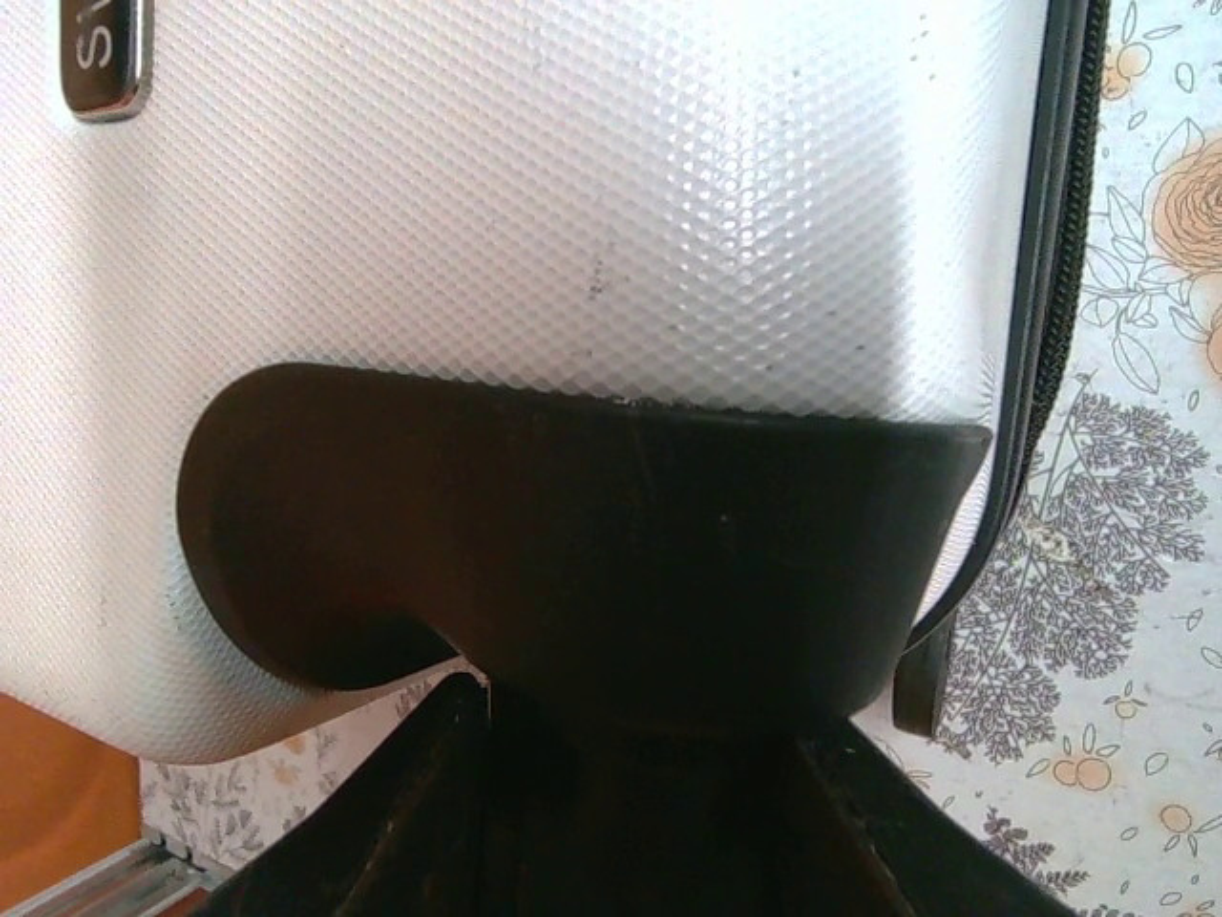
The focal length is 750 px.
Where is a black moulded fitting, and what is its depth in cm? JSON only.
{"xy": [573, 554], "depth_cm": 6.5}
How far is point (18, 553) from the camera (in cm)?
9.3
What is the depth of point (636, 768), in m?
0.068
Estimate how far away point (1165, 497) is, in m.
0.224
